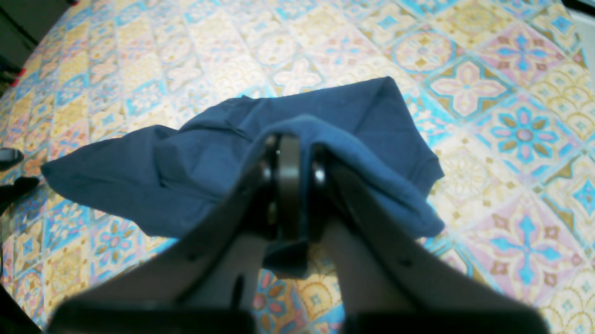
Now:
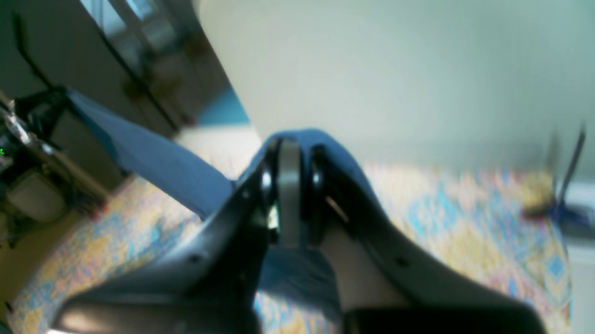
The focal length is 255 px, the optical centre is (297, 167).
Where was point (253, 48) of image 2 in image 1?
out of view
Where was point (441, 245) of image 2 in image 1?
[448, 26]
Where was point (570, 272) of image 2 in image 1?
[590, 27]
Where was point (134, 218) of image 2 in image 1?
[57, 73]
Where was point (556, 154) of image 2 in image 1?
out of view
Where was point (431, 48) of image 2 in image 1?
out of view
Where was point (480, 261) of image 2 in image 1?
[493, 33]
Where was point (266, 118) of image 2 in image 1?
out of view
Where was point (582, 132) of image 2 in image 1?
out of view
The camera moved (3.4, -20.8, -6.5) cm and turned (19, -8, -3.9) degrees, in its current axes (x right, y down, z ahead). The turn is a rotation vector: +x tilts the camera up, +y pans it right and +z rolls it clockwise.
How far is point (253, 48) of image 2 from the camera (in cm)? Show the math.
In image 1: out of view, so can't triangulate
Depth: about 58.5 cm
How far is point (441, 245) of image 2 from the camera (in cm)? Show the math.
In image 1: (448, 26)
Lens distortion: small
Corrected for the turn = (448, 26) rotated by (-19, 8, 3.9) degrees = (486, 126)
Disparity in y = 126 - 245 = -119 px
Pixels from centre = 126 - 167 = -41 px
Depth = (focal length * move down - pixels from centre * move ahead) / disparity = (255 * (-20.8) - (-41) * (-6.5)) / (-119) = (-5304 - 266.5) / (-119) = -5570.5 / (-119) = 46.8 cm
